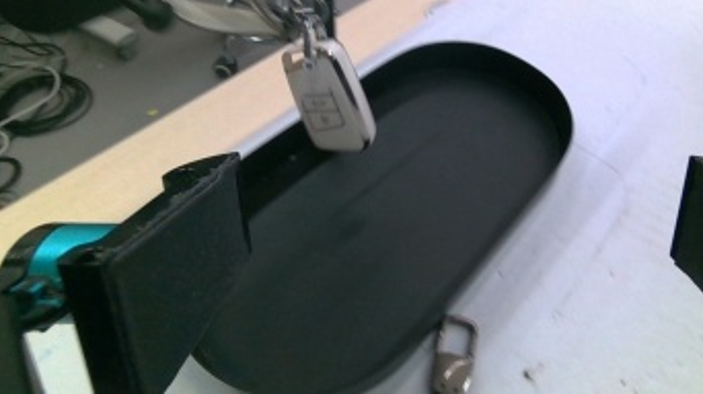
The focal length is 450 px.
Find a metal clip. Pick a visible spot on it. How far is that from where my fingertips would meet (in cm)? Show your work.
Where the fingertips would meet: pixel (453, 177), depth ~ 11.4 cm
Metal clip: pixel (453, 364), depth ~ 23.3 cm
Forward = object depth - fingertip depth = 23.3 - 11.4 = 11.9 cm
Right of the fingertips ~ 1.0 cm
Down from the fingertips ~ 10.6 cm
Straight-line distance = sqrt(forward**2 + right**2 + down**2) = sqrt(11.9**2 + 1.0**2 + 10.6**2) = 16.0 cm
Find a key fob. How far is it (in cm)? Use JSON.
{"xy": [323, 76], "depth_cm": 21.4}
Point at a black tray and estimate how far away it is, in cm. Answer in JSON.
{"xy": [381, 222], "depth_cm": 29.0}
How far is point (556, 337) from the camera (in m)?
0.251
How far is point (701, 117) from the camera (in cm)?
37.1
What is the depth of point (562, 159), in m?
0.311
